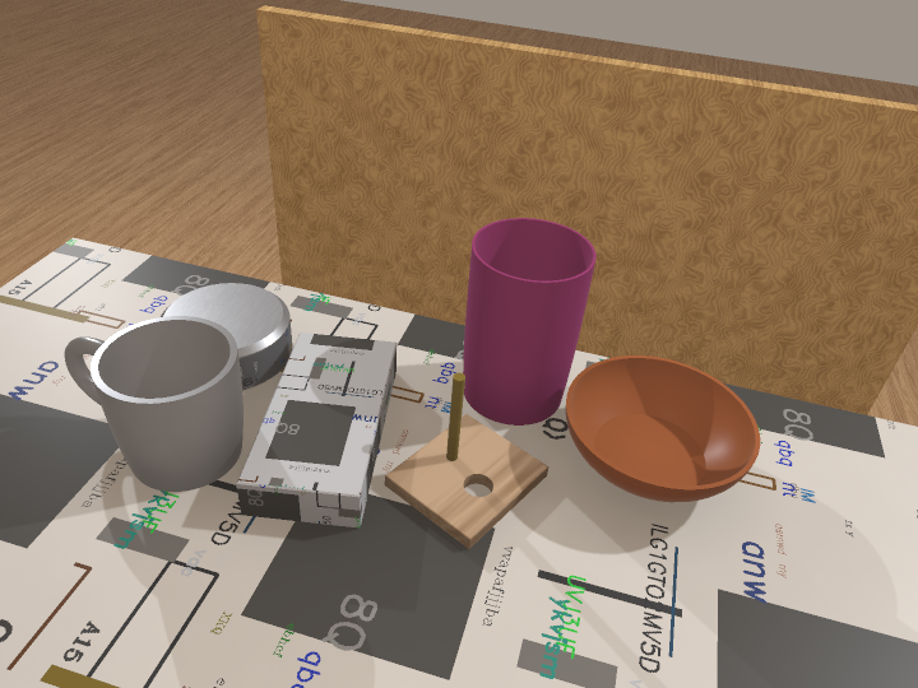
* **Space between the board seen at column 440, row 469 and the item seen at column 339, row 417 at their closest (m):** 0.008
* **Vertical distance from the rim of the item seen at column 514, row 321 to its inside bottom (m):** 0.110
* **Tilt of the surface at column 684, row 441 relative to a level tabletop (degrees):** 0
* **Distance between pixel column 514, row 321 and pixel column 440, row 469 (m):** 0.096
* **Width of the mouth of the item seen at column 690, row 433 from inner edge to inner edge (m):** 0.108
